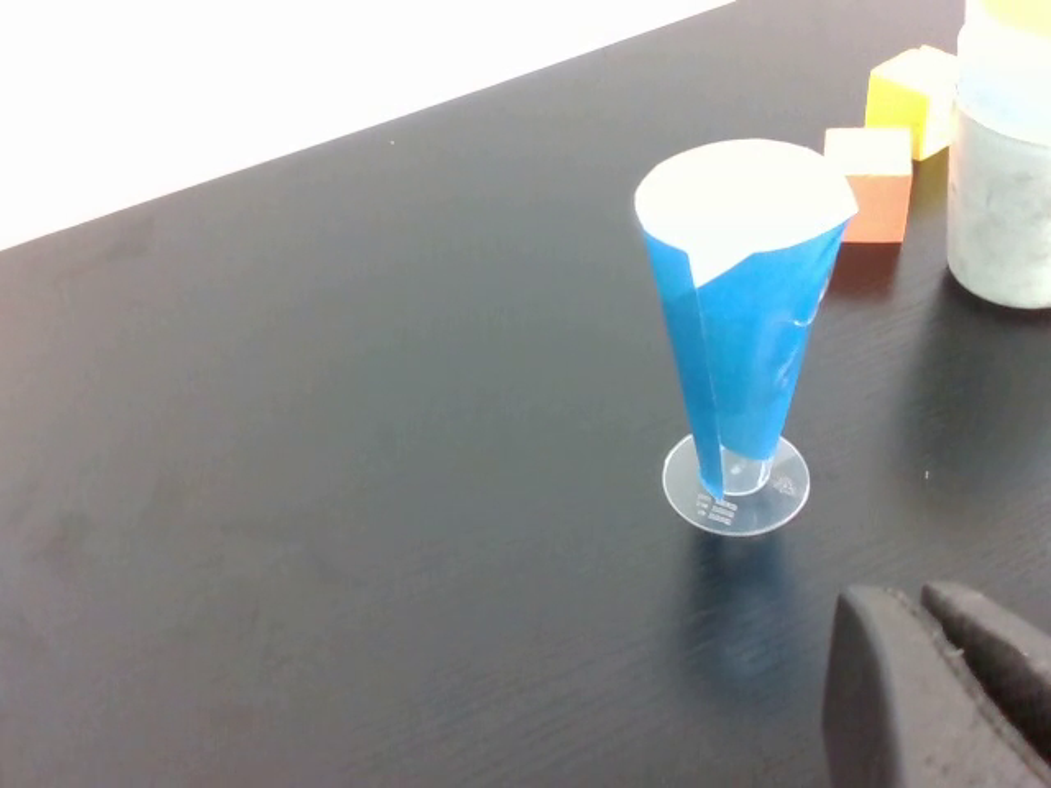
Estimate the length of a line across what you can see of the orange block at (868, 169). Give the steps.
Physical size ≈ 5.3 cm
Opposite edges: (868, 128), (868, 242)
Size in pixels = 242 − 128 = 114 px
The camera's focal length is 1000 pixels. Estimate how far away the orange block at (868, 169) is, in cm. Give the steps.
Distance = focal length × physical size / size in pixels = 1000 × 5.3 / 114 = 46.5 cm
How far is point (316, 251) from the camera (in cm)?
54.1
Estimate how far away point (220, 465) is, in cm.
43.2
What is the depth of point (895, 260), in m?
0.47
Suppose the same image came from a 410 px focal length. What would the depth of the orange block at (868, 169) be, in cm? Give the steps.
Distance = focal length × physical size / size in pixels = 410 × 5.3 / 114 = 19.1 cm
